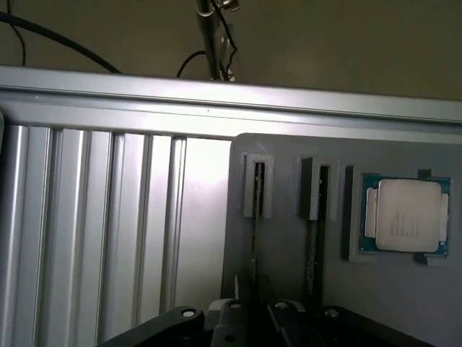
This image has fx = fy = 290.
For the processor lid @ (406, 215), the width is 3.9 cm.
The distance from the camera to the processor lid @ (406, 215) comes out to 16.5 cm.
